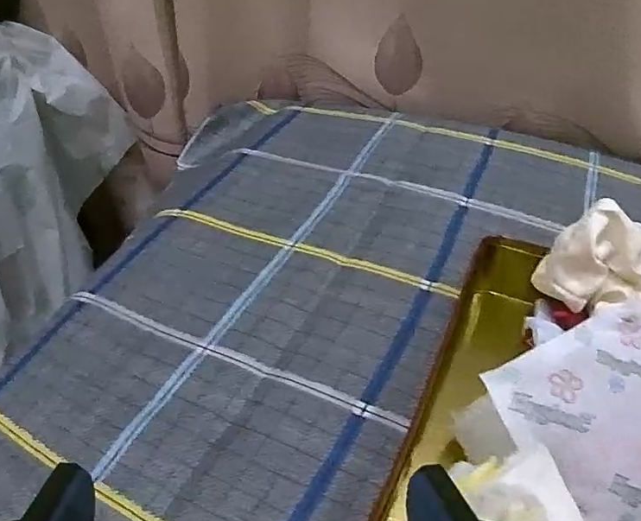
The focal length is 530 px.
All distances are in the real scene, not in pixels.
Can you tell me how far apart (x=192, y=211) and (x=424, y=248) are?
0.188m

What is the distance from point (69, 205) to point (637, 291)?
84.0 centimetres

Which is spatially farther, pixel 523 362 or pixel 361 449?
pixel 361 449

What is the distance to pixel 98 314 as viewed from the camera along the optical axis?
1.105ft

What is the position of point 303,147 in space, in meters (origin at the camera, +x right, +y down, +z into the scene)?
(-0.015, -0.109, 0.503)

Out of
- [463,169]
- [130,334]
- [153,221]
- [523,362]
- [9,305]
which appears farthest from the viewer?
[9,305]

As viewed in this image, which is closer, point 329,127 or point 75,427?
point 75,427

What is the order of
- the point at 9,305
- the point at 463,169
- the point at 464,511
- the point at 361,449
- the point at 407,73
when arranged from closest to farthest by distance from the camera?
the point at 464,511 < the point at 361,449 < the point at 463,169 < the point at 407,73 < the point at 9,305

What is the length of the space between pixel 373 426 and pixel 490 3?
392 millimetres

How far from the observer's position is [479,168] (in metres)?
0.464

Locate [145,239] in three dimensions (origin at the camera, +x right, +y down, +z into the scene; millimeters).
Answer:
(-136, -18, 401)

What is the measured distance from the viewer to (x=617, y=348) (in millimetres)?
201

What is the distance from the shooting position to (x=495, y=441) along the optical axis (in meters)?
0.218

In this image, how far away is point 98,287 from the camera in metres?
0.357

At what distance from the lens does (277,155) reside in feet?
1.619

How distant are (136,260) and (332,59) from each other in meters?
0.327

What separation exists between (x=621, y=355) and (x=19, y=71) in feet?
2.559

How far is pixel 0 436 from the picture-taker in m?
0.258

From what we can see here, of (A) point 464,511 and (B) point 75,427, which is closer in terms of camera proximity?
(A) point 464,511

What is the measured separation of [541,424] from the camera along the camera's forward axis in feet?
0.617

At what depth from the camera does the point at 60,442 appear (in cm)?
25.8

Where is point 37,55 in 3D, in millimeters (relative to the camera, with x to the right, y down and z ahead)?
(-404, -318, 666)

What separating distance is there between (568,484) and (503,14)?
16.34 inches
